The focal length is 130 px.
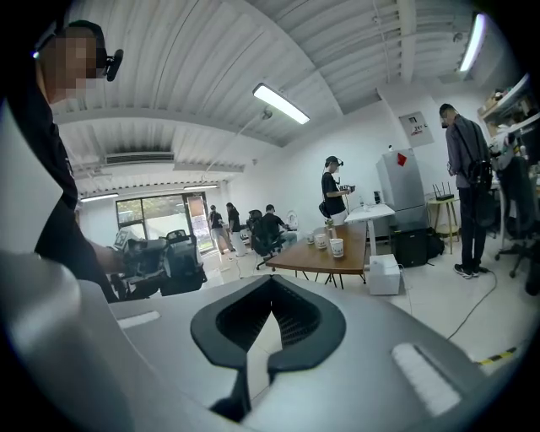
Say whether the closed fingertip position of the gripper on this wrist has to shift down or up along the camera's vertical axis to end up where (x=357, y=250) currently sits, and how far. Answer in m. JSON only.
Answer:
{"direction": "down", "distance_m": 0.168}

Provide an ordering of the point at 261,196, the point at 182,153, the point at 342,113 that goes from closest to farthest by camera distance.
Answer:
the point at 342,113
the point at 182,153
the point at 261,196

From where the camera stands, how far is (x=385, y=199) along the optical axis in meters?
1.787

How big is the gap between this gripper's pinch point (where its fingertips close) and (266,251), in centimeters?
223.6

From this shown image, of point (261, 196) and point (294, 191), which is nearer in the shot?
point (294, 191)

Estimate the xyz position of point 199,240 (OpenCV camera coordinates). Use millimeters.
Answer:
(-2907, 1183, 4648)

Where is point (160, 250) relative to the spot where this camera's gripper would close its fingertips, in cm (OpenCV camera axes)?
(-32.3, 6.2, 19.3)

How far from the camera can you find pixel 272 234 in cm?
235.4

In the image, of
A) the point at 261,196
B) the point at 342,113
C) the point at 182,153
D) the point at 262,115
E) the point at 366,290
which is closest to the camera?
the point at 366,290

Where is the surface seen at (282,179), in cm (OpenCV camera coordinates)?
(26.9, -85.9, 334.4)

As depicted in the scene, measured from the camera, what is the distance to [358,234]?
887mm

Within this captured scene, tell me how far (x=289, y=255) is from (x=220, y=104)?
232.1cm

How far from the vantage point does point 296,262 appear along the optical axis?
725 millimetres

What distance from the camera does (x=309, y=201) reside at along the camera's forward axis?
9.534ft

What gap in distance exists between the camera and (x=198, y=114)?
5.351 feet

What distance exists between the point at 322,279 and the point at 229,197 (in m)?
4.643

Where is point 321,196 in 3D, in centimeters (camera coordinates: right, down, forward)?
(109.3, -33.5, 269.1)

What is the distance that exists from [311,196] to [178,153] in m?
3.307

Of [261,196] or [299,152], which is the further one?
[261,196]

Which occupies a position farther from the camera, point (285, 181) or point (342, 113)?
point (285, 181)

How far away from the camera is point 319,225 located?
2.802 m

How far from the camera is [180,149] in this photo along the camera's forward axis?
2353 mm

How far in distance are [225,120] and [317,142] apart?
6.458 ft

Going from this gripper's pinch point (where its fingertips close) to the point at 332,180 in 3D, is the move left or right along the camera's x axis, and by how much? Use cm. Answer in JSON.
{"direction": "right", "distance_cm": 90.6}

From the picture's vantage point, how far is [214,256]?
13.236 feet

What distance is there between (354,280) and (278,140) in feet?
11.214

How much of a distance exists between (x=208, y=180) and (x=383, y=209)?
5463mm
